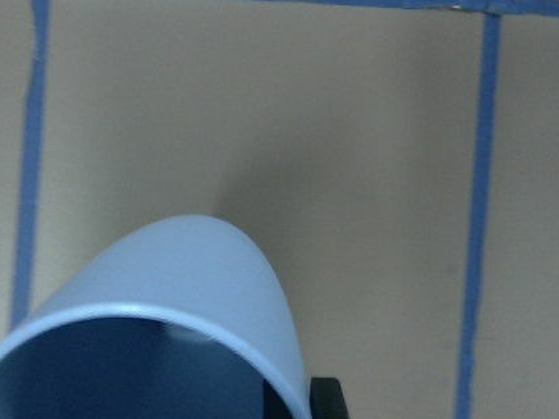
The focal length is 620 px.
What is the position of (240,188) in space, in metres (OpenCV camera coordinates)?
(-0.021, -0.011, 0.326)

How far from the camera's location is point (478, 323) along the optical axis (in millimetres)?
344

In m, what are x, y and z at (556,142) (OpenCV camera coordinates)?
(0.152, -0.037, 0.346)

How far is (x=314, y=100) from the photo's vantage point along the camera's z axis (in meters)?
0.329

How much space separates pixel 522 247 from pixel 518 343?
5.3 cm

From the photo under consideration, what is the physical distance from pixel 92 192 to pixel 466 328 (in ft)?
0.699

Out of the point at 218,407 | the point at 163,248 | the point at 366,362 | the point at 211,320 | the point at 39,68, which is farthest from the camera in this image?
the point at 366,362

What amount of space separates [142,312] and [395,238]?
0.234 metres

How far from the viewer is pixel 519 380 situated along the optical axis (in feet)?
1.141

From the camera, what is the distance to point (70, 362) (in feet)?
0.588

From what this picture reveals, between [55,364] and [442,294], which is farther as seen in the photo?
[442,294]

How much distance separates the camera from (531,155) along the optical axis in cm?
34.4

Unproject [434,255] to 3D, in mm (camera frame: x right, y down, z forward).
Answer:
(84, 25, 340)

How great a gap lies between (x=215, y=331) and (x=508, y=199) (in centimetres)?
26.2

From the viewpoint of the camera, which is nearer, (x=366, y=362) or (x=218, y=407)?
(x=218, y=407)

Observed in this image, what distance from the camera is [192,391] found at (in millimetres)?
210

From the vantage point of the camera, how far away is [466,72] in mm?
339

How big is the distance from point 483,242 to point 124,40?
220 millimetres

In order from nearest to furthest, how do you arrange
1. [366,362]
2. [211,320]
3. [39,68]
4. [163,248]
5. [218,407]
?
1. [211,320]
2. [163,248]
3. [218,407]
4. [39,68]
5. [366,362]

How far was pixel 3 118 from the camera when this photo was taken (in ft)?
1.019

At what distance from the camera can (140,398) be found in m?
0.197

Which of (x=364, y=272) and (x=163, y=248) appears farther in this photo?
(x=364, y=272)

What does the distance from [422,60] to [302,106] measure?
0.070m
